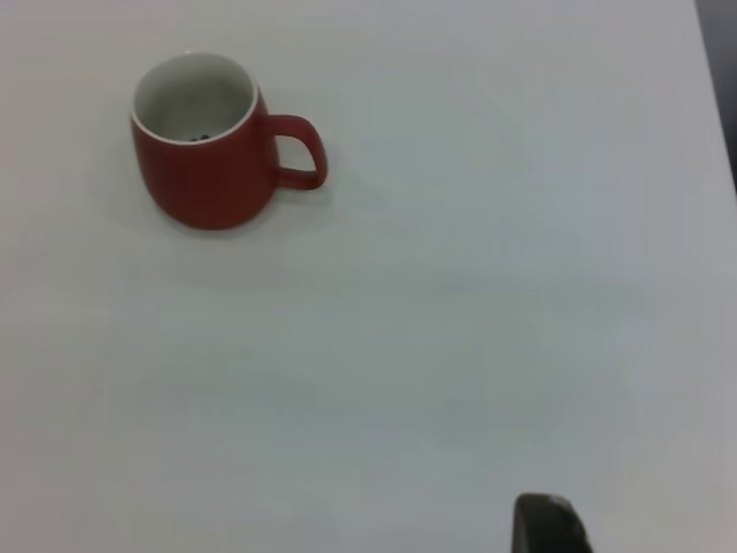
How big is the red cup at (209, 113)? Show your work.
Physical span ≈ 11.1 cm
Edges: (182, 55), (257, 213)
Apparent span = sqrt((257 - 182)^2 + (213 - 55)^2) = 175 px
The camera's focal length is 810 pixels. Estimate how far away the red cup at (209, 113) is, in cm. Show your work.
Depth = focal length * physical span / apparent span = 810 * 11.1 / 175 = 51.4 cm
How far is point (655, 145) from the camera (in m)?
0.604
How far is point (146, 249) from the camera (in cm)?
56.3
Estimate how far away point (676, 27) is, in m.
0.664
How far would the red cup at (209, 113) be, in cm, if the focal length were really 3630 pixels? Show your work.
Depth = focal length * physical span / apparent span = 3630 * 11.1 / 175 = 230.2 cm
